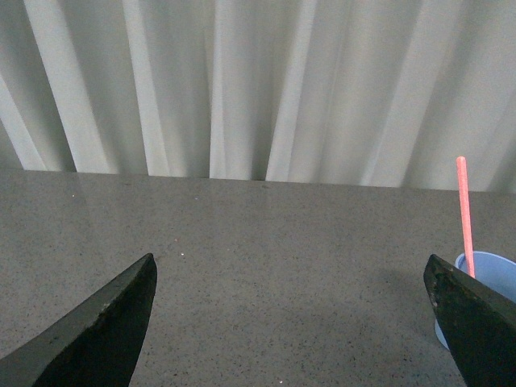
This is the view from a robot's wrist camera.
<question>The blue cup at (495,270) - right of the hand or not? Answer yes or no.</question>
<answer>yes</answer>
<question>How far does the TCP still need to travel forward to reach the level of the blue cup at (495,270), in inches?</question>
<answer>7.3 inches</answer>
